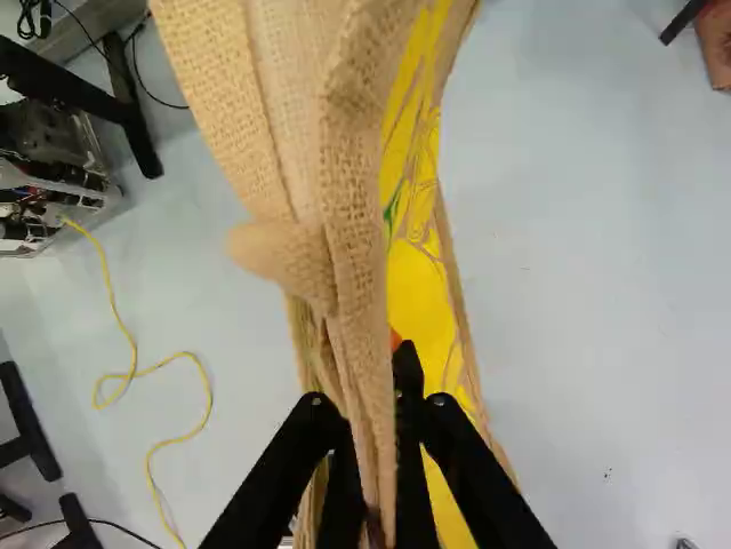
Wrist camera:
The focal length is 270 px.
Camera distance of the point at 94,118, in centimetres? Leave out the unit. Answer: 102.8
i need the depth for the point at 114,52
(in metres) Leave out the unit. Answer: 0.952
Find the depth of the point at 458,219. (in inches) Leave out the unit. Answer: 37.1
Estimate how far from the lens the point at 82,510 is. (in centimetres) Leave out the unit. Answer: 119.0
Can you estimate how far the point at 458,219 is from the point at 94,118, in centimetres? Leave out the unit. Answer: 147.7
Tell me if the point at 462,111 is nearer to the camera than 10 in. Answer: No
